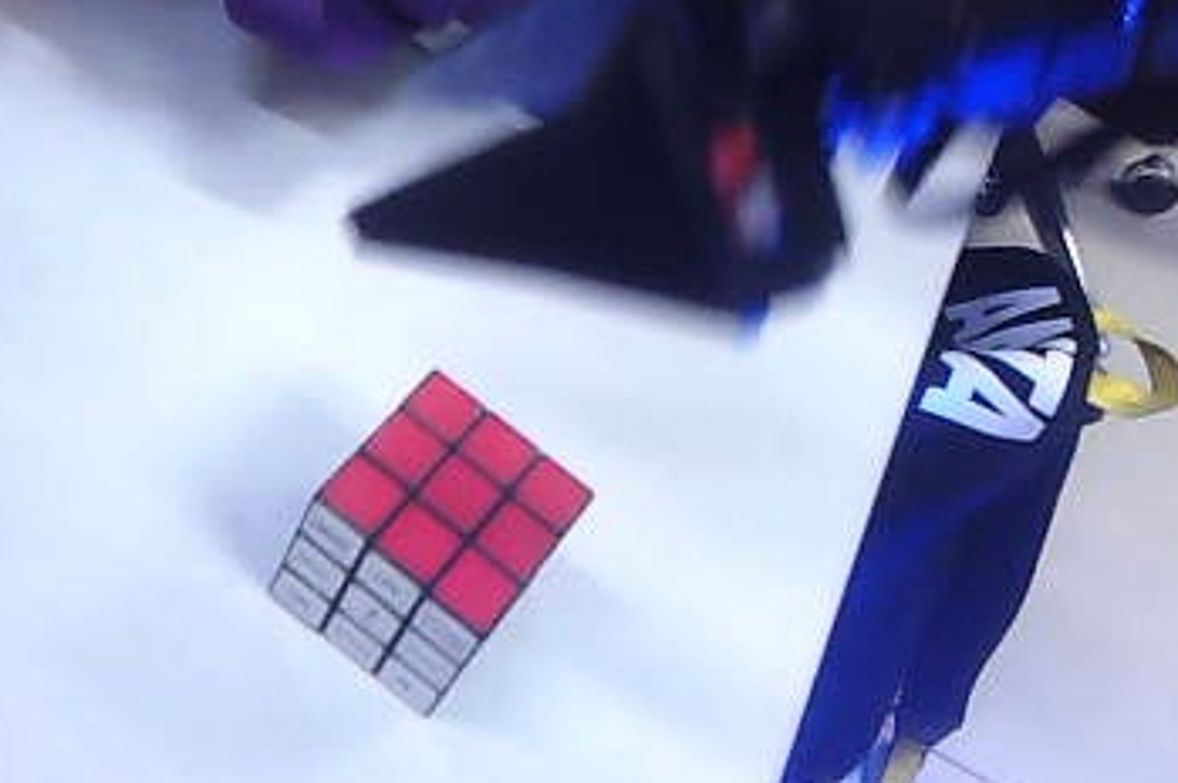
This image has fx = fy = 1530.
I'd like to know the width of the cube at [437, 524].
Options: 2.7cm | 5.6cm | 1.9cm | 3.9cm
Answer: 5.6cm
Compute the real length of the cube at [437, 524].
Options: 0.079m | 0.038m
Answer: 0.079m
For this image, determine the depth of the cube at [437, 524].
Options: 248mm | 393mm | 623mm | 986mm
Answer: 393mm
